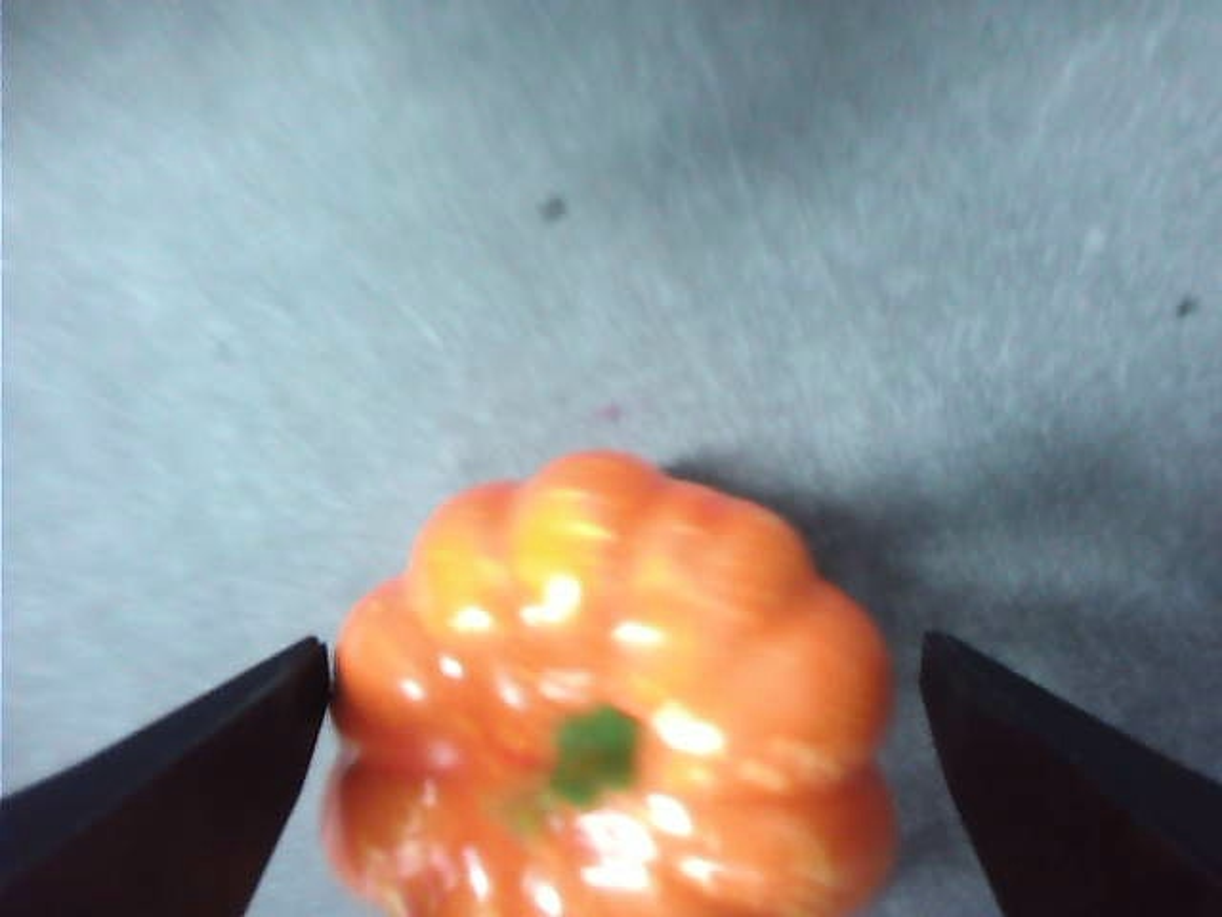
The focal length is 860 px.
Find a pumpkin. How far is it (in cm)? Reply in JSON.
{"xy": [611, 591], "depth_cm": 10.7}
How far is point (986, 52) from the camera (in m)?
0.171
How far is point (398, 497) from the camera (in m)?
0.168
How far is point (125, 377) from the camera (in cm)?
17.4
